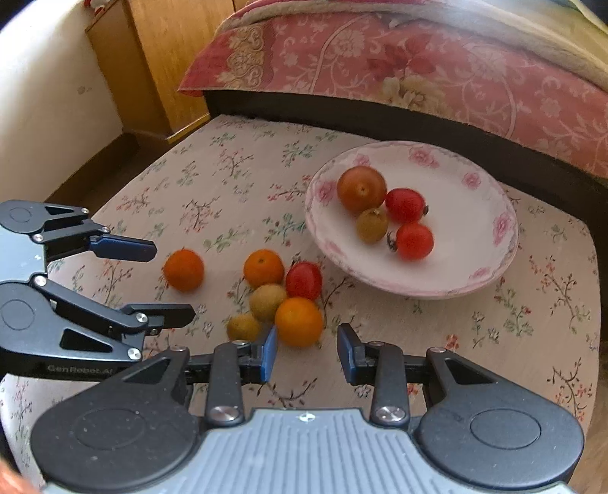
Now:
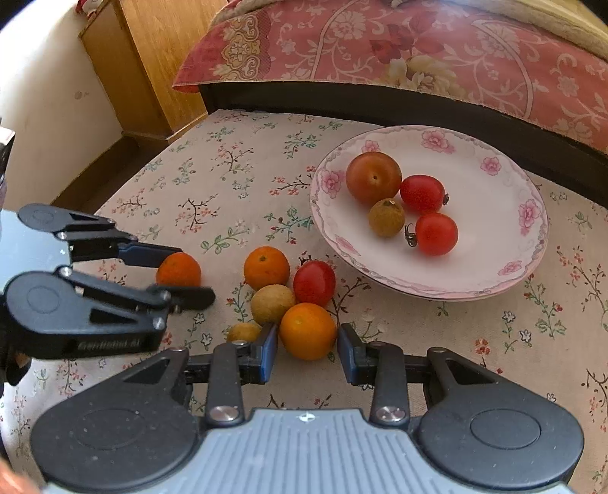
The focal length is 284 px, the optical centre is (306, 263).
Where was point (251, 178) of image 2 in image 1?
[251, 183]
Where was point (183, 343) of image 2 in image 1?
[186, 332]
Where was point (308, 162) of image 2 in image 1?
[304, 171]
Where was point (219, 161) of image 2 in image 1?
[221, 165]
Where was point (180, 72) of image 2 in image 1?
[186, 76]
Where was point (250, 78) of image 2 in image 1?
[253, 87]
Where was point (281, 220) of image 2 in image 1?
[278, 224]
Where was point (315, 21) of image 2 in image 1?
[317, 37]
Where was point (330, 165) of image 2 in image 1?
[324, 176]
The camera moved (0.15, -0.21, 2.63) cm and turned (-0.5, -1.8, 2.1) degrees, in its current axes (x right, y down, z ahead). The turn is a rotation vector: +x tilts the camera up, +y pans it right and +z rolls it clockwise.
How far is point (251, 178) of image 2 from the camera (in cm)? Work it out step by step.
Same point in image 1: (251, 183)
Lens distortion: small
Without the rotation = (251, 183) rotated by (0.5, 1.8, -2.1) degrees = (257, 183)
Disparity in x = 257 - 251 = 6 px, too small to triangulate
Depth by eye ~ 27.8 cm
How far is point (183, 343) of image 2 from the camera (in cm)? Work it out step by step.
Same point in image 1: (186, 332)
Lens distortion: too large to triangulate
Depth by eye ~ 18.2 cm
